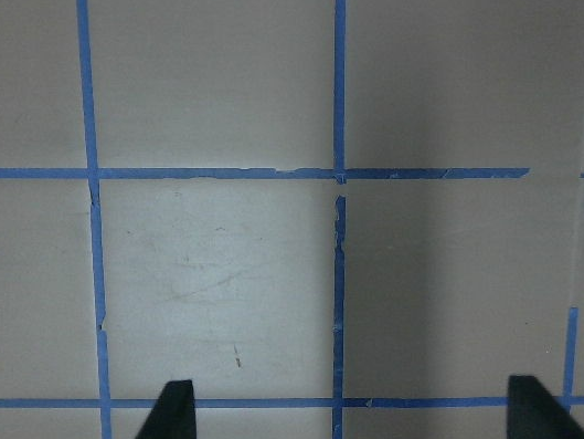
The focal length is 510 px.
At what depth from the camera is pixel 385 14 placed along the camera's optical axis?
1.537ft

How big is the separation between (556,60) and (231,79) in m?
0.311

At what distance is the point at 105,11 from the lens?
1.548 feet

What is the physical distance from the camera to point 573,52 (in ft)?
1.549

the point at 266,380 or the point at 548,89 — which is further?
the point at 266,380

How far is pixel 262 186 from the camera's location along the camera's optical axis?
0.499 meters

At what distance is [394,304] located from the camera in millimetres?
519

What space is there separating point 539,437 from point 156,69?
0.447 metres

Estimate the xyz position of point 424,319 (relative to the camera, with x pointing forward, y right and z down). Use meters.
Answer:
(0.521, 0.135, 0.102)

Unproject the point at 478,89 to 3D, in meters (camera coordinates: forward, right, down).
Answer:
(0.480, 0.179, -0.125)

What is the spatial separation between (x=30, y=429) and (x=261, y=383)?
24.7cm

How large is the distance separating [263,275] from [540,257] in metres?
0.280

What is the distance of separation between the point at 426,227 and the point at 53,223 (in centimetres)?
36.8

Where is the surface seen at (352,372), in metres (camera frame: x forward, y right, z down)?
(0.533, 0.063, 0.158)

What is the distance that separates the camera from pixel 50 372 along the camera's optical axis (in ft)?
1.762

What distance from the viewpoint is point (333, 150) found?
1.615ft

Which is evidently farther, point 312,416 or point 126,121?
point 312,416

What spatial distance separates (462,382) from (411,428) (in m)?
0.073

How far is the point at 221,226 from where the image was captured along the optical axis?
19.97 inches

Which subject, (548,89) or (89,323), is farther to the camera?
(89,323)

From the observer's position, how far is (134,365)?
534 millimetres
